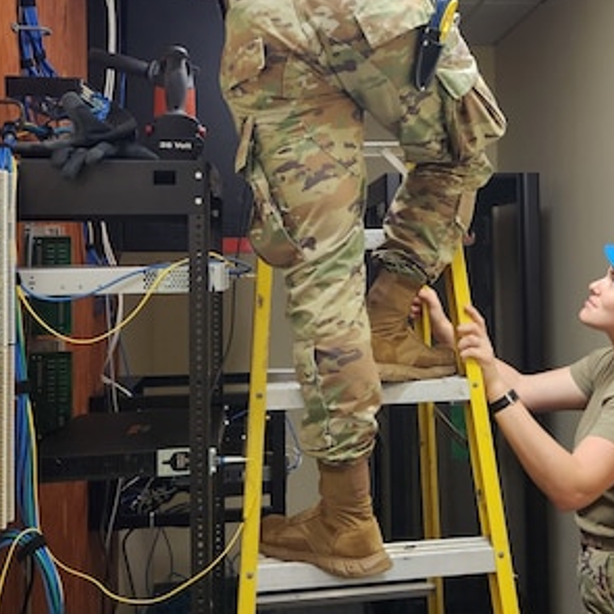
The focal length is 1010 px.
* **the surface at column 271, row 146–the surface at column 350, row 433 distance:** 0.55 m.
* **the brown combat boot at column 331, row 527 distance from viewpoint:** 1.90 m.
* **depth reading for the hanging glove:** 2.02 m.
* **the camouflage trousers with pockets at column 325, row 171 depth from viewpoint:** 1.83 m.
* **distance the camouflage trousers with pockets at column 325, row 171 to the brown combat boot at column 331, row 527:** 0.67 m.
